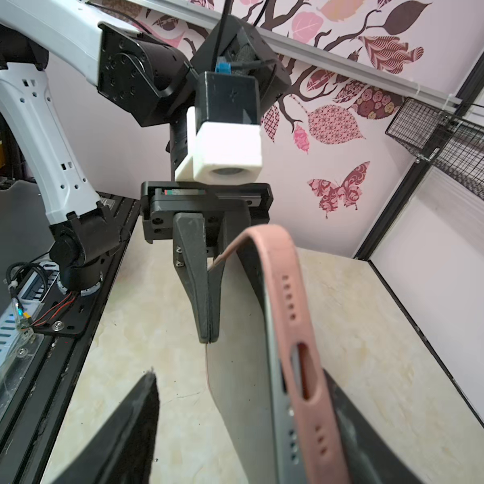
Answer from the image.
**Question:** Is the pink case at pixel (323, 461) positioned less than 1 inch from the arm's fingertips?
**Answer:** no

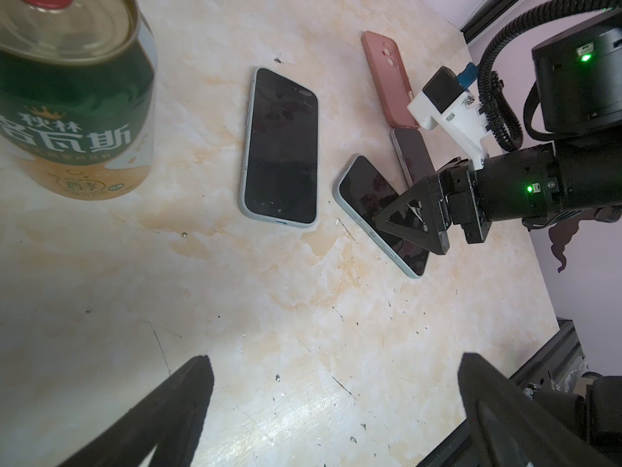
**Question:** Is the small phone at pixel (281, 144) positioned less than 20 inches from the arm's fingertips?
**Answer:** yes

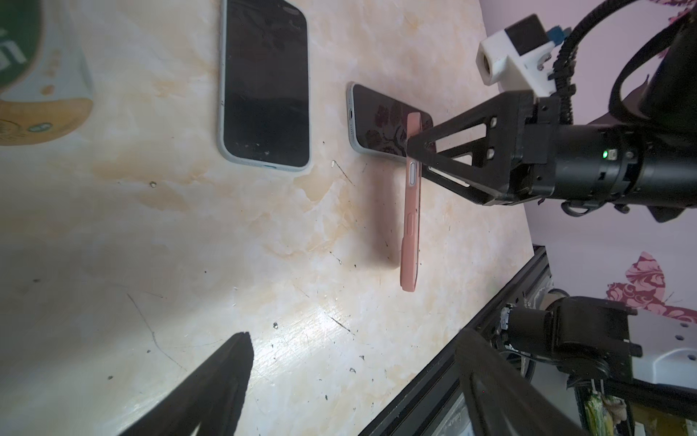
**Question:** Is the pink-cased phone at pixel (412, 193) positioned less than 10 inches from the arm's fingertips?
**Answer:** yes

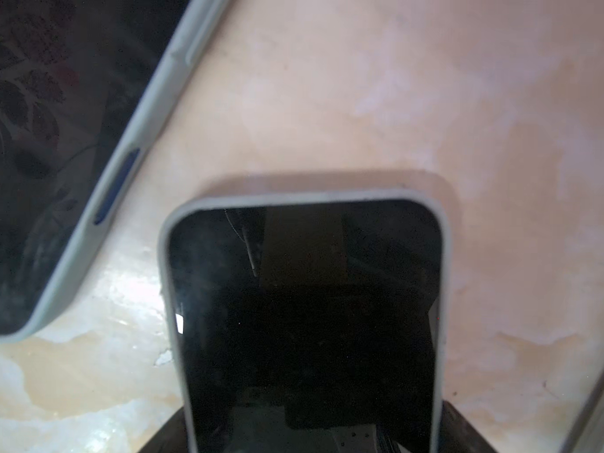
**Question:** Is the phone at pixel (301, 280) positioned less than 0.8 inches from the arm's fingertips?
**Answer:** no

